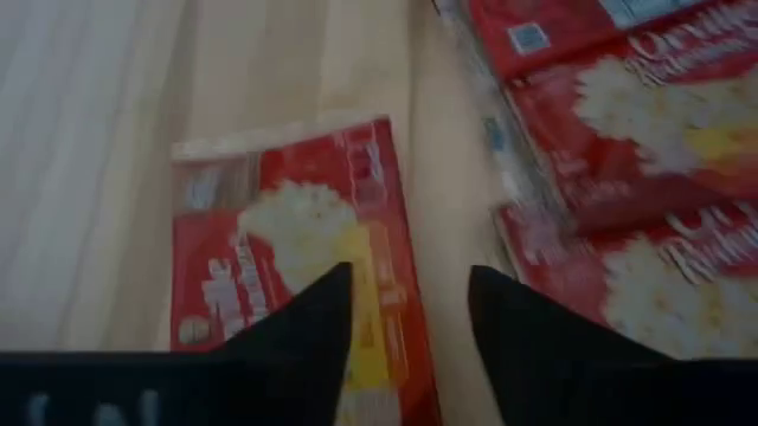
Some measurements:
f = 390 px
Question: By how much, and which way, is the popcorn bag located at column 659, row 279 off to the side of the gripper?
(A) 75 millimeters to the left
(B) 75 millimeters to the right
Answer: (B)

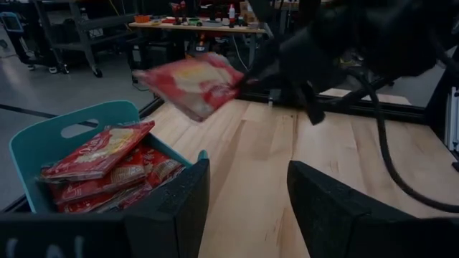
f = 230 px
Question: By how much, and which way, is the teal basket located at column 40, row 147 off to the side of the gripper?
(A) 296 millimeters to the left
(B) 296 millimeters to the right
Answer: (A)

